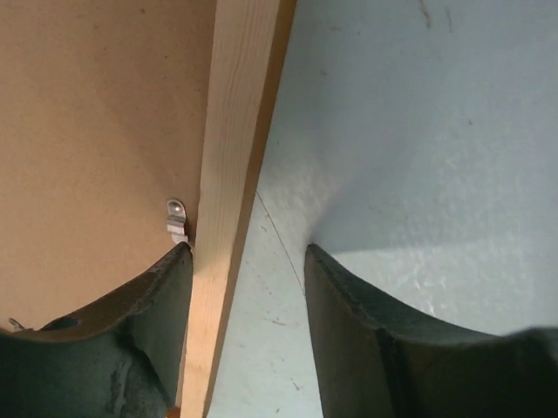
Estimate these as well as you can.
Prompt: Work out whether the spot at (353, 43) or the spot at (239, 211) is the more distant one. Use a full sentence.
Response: Comparing how far the spot at (353, 43) and the spot at (239, 211) are from the camera, the farther is the spot at (239, 211).

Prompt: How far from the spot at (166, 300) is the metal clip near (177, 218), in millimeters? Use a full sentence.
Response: The distance separating the metal clip near (177, 218) and the spot at (166, 300) is roughly 62 mm.

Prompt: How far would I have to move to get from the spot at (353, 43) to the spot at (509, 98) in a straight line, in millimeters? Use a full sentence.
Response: From the spot at (353, 43) to the spot at (509, 98) it is 43 mm.

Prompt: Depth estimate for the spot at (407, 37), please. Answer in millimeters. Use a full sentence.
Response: Measured from the camera, the spot at (407, 37) is 99 mm away.

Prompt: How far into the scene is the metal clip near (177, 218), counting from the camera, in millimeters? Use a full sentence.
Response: The photo places the metal clip near (177, 218) at a depth of 154 mm.

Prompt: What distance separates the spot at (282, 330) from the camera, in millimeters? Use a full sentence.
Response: The spot at (282, 330) appears at a camera distance of 189 mm.

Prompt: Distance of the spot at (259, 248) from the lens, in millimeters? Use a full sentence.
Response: The z-distance from the camera to the spot at (259, 248) is 159 mm.

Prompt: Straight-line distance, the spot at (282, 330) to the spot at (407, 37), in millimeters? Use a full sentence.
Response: distance from the spot at (282, 330) to the spot at (407, 37) is roughly 142 mm

